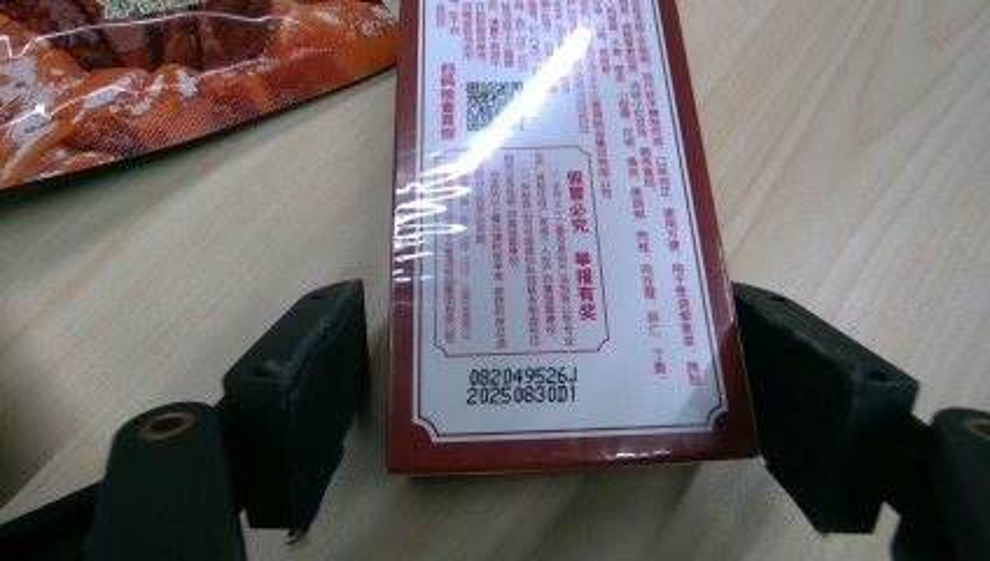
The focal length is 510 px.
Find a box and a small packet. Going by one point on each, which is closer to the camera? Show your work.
Box: pixel (568, 361), depth ≈ 8.3 cm
Small packet: pixel (131, 75), depth ≈ 11.6 cm
Depths: 8.3 < 11.6
Closer to the camera: box
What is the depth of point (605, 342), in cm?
8.4
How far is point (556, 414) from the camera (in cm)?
8.1
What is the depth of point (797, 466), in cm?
7.2
